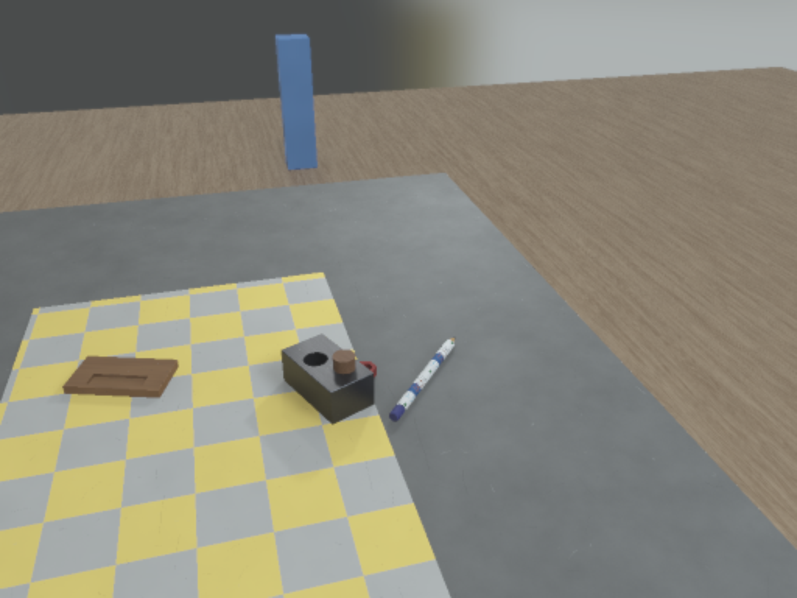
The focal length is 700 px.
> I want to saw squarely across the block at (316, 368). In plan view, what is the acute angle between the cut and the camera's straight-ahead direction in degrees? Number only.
52
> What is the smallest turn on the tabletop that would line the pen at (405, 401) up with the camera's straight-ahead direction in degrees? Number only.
26
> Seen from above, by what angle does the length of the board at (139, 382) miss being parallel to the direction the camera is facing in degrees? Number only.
86
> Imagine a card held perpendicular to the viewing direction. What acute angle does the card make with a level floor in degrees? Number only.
60
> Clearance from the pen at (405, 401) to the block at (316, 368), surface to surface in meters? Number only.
0.021
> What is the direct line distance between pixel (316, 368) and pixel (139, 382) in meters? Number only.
0.175
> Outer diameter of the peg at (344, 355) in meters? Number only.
0.020
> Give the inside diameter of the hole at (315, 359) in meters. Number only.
0.023
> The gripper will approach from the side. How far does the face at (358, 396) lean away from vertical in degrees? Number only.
0
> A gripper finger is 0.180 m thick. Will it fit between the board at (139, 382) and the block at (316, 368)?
no
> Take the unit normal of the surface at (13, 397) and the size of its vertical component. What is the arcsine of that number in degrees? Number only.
89
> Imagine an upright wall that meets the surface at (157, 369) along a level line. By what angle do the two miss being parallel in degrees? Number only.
89
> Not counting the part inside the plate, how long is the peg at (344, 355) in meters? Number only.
0.013
